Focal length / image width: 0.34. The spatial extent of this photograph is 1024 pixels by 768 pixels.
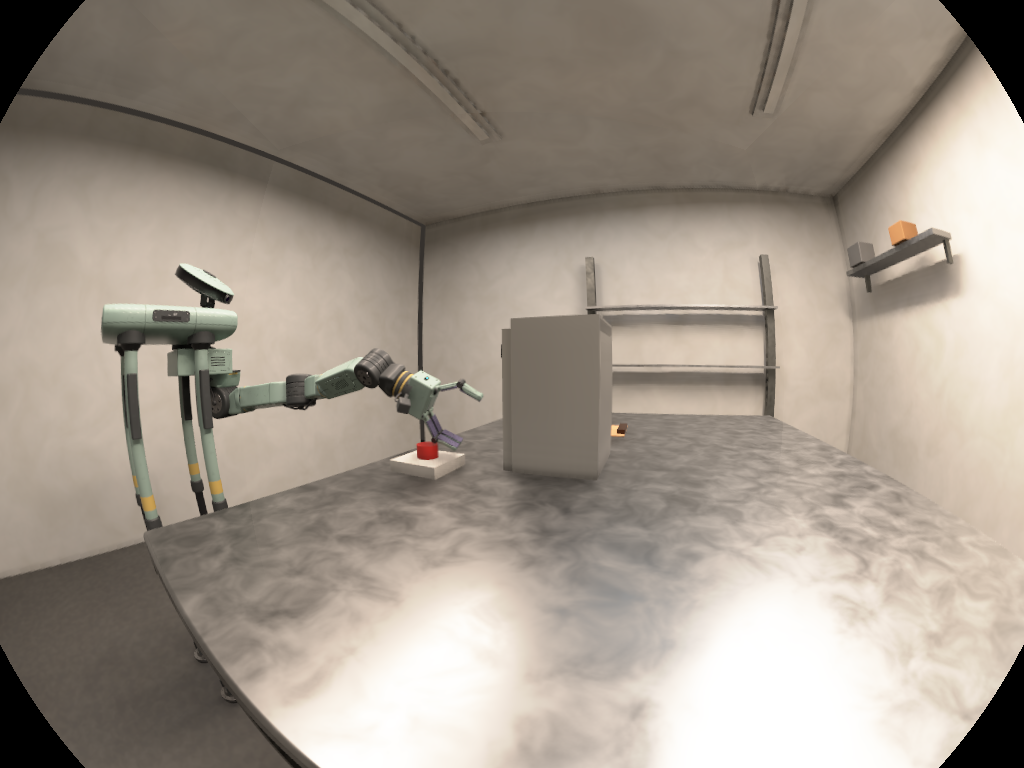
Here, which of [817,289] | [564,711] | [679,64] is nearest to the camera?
[564,711]

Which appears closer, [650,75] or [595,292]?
[650,75]

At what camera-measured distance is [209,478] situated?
28.50 inches

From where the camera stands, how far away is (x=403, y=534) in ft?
1.391

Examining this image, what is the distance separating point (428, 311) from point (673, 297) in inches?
113.08

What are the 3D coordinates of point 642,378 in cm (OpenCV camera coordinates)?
(129.6, -5.5, 327.3)

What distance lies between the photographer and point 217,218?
69.21 inches

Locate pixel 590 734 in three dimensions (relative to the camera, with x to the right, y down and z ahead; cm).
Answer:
(4.9, 21.9, 13.3)

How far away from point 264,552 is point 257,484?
2685 mm

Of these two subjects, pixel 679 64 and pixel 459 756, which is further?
pixel 679 64

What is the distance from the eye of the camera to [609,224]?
3286mm

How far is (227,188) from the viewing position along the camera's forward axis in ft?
5.803

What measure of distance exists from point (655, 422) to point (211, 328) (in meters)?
1.542

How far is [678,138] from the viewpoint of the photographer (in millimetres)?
2106

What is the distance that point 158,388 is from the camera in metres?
1.472

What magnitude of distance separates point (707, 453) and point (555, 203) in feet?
11.461

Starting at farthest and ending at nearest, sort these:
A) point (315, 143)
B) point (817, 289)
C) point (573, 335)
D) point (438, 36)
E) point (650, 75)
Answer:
point (817, 289), point (315, 143), point (650, 75), point (438, 36), point (573, 335)

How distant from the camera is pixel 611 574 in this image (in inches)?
12.88

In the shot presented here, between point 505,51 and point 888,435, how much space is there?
13.373 feet

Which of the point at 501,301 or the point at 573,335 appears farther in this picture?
the point at 501,301

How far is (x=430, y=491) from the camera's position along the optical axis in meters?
0.594

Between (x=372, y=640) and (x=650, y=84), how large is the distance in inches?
108.67

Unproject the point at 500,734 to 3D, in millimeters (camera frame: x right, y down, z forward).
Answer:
(-7, 219, 137)
